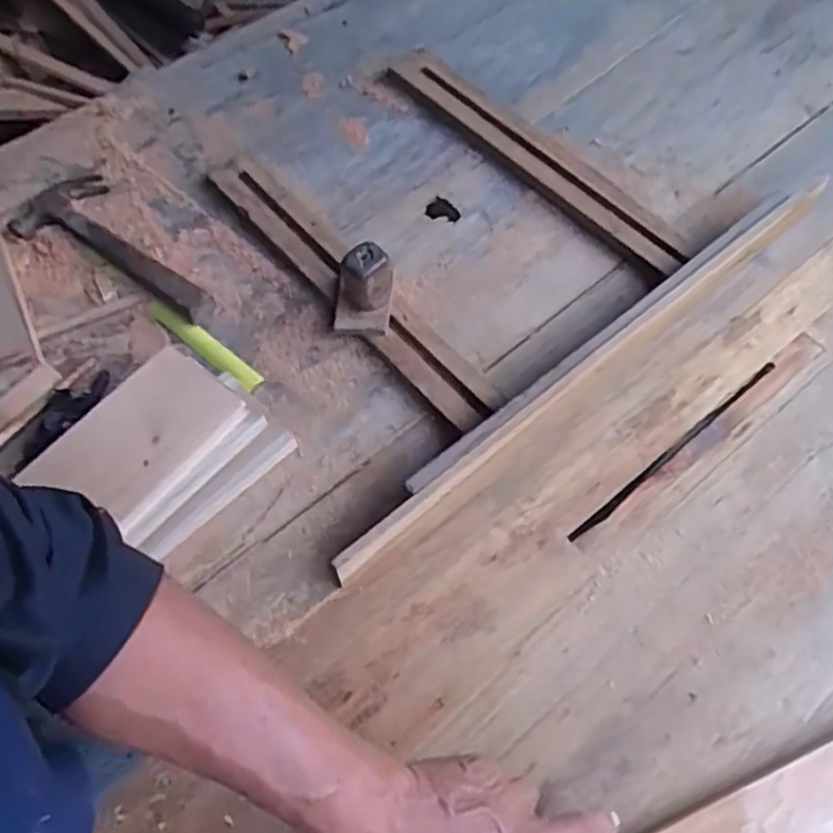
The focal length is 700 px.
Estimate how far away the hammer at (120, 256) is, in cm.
73.7
